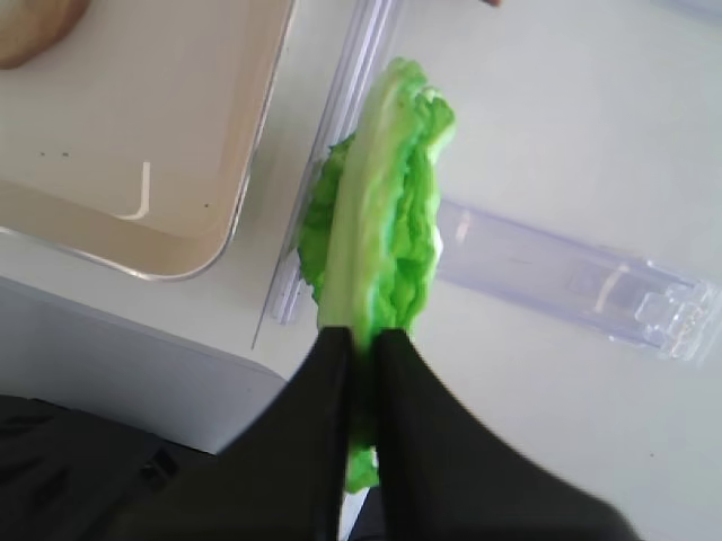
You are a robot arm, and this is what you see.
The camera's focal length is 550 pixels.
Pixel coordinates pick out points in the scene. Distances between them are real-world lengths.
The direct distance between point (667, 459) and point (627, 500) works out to 29 millimeters.
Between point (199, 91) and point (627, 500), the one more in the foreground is point (199, 91).
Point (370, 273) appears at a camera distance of 123 millimeters.
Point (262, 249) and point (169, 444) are 365 millimeters apart.
